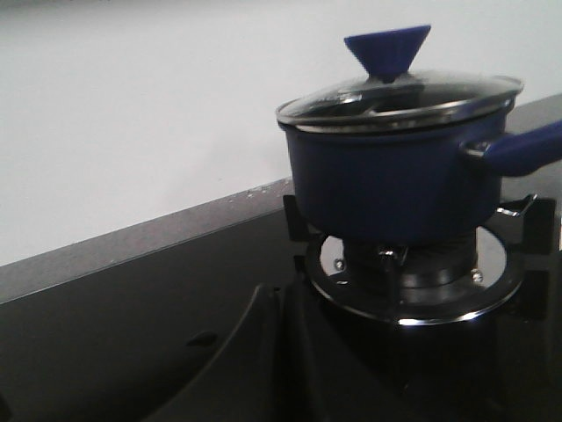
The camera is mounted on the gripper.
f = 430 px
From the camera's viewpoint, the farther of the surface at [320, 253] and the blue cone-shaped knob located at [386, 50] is the surface at [320, 253].
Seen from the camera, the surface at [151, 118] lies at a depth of 51.9 centimetres.
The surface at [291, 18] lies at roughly 54.9 centimetres from the camera.
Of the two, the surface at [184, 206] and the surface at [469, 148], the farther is the surface at [184, 206].
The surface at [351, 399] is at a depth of 6.7 centimetres.
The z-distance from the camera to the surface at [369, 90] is 30.5 centimetres.
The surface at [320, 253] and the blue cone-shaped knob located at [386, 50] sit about 18.9 centimetres from each other.
